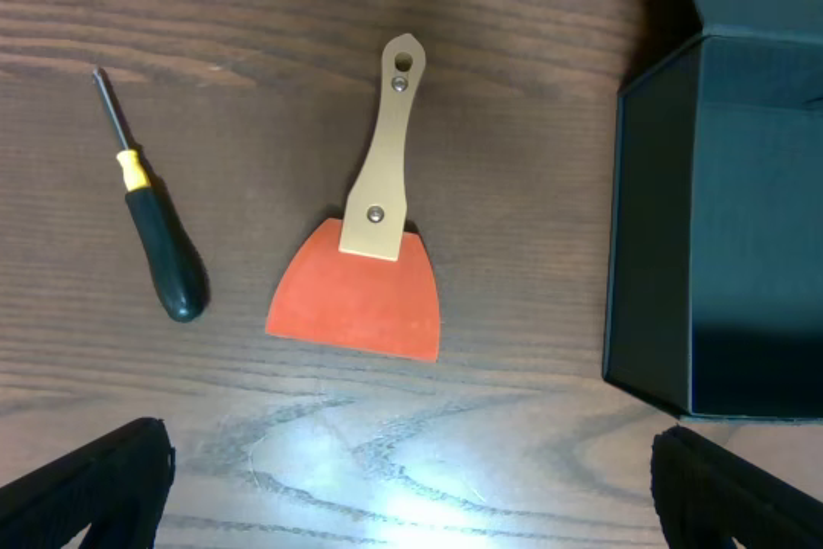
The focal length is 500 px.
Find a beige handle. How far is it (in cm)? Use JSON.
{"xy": [375, 211], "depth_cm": 27.8}
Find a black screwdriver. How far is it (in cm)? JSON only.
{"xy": [172, 260], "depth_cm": 26.5}
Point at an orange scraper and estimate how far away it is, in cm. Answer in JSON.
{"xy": [355, 299], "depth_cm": 27.8}
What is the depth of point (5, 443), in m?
0.275
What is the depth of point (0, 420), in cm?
27.4
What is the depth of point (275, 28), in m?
0.287
